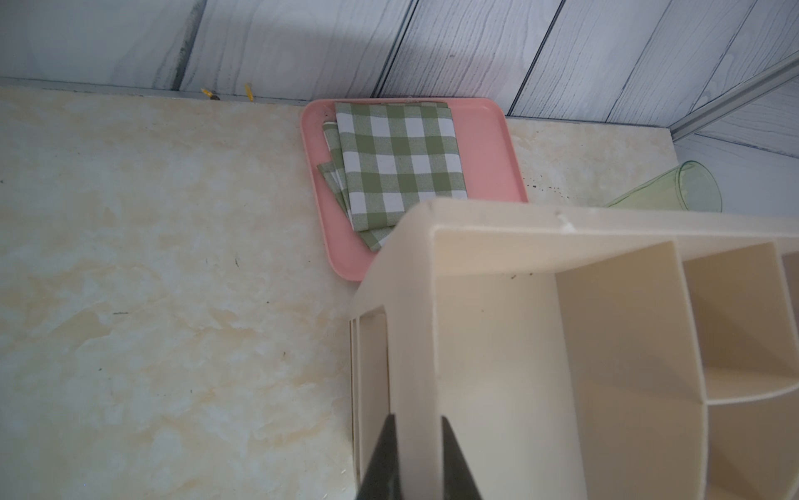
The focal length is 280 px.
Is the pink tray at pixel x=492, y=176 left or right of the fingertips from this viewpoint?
right

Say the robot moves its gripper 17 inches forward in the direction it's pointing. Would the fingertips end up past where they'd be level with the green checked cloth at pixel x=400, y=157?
yep

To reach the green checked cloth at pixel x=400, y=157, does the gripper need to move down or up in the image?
up

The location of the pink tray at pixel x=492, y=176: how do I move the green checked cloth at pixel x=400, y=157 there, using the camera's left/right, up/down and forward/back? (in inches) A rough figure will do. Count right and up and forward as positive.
(5, 0, 2)

